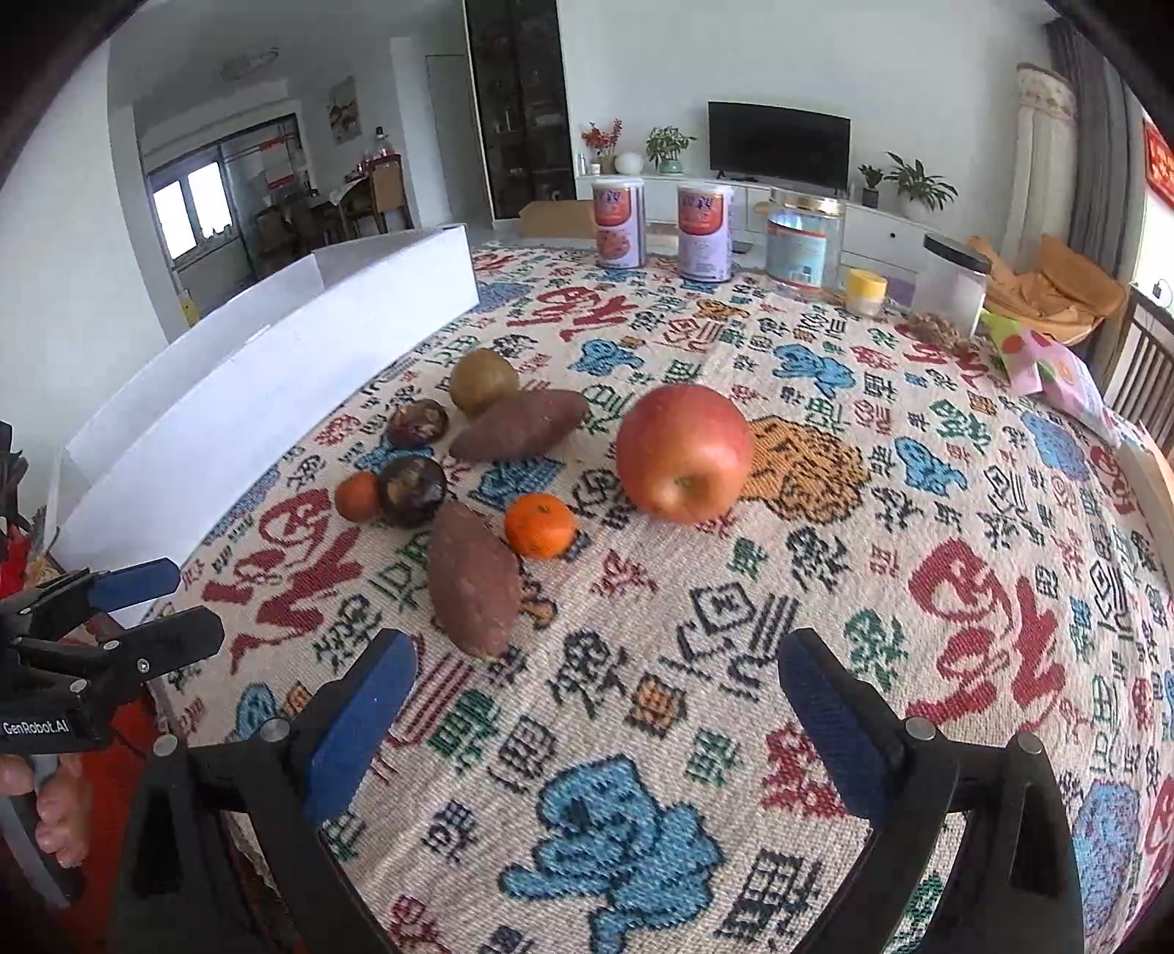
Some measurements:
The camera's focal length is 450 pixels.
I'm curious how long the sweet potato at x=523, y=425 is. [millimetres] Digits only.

70

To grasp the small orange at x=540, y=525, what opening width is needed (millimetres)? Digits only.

34

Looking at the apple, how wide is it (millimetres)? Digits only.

63

